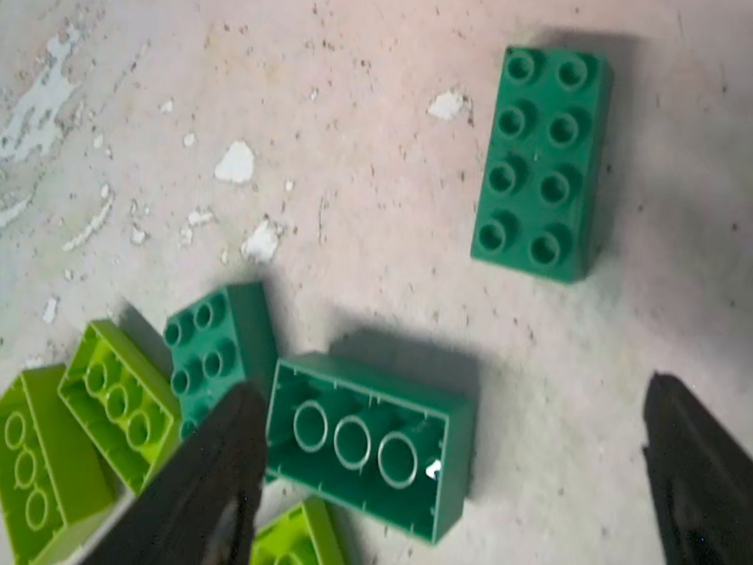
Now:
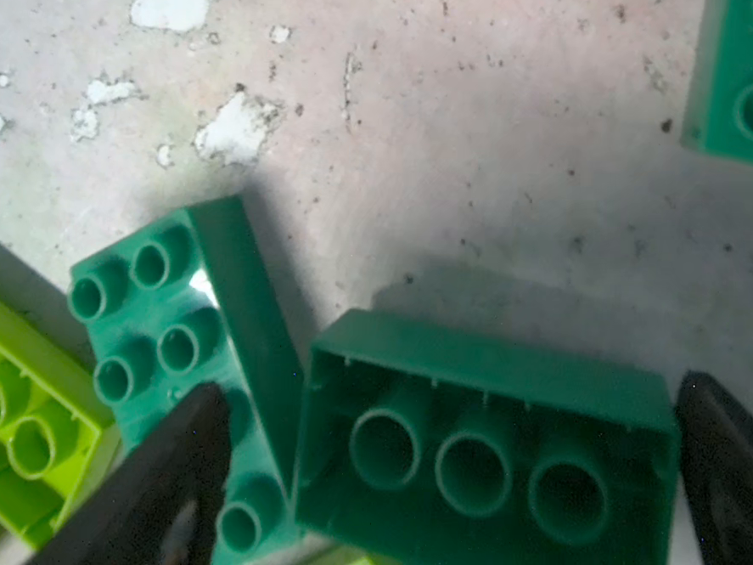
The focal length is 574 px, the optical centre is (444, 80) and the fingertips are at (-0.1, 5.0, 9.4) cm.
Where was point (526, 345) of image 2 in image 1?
[403, 376]
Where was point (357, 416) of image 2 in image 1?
[298, 406]
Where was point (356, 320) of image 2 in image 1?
[311, 355]
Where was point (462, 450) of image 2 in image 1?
[348, 428]
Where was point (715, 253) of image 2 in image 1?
[508, 324]
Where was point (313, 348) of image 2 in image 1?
[278, 363]
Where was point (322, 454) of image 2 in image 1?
[283, 429]
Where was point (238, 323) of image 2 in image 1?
[249, 353]
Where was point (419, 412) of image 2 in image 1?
[331, 405]
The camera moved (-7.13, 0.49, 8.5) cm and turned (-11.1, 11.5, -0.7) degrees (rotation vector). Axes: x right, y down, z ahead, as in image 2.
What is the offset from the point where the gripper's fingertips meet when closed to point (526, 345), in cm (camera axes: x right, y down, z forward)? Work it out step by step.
Match in image 1: (403, 376)
Lens distortion: small
With the camera's turn undone = (403, 376) rotated by (11.1, -11.5, 0.7) degrees = (289, 253)
Parallax in x = 289 − 526 = -237 px
Pixels from centre = 289 − 444 = -155 px
Depth = (focal length × move right − pixels from centre × move ahead) ÷ parallax = (574 × (-7.13) − (-155) × 8.5) ÷ (-237) = (-4092.62 − (-1317.5)) ÷ (-237) = -2775.12 ÷ (-237) = 11.7 cm
Right of the camera ≈ 1.7 cm
Down from the camera ≈ 5.0 cm
Offset = (right, down, depth) − fingertips = (1.7, 5.0, 11.7) − (-0.1, 5.0, 9.4) = (1.8, 0.0, 2.3) cm
Between the fingers? no
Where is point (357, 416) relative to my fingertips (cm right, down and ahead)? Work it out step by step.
Match in image 1: (298, 406)
Lens distortion: small
With the camera's turn undone = (298, 406) rotated by (11.1, -11.5, 0.7) degrees = (183, 287)
Parallax in x = 183 − 357 = -174 px
Pixels from centre = 183 − 444 = -261 px
Depth = (focal length × move right − pixels from centre × move ahead) ÷ parallax = (574 × (-7.13) − (-261) × 8.5) ÷ (-174) = (-4092.62 − (-2218.5)) ÷ (-174) = -1874.12 ÷ (-174) = 10.8 cm
Right of the camera ≈ -1.6 cm
Down from the camera ≈ 6.0 cm
Offset = (right, down, depth) − fingertips = (-1.6, 6.0, 10.8) − (-0.1, 5.0, 9.4) = (-1.5, 1.0, 1.4) cm
Between the fingers? maybe
